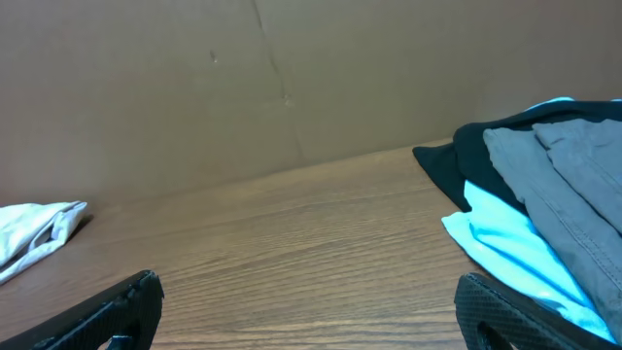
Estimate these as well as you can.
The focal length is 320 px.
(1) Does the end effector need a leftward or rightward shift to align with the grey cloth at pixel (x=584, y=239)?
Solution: Right
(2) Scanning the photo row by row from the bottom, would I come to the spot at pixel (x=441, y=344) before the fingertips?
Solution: Yes
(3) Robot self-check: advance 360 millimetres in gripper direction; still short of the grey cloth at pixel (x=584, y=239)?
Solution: No
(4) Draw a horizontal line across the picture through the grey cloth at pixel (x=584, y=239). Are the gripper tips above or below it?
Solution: Below
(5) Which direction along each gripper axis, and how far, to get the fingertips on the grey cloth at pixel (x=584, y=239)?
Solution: Right 233 millimetres, down 89 millimetres and forward 148 millimetres
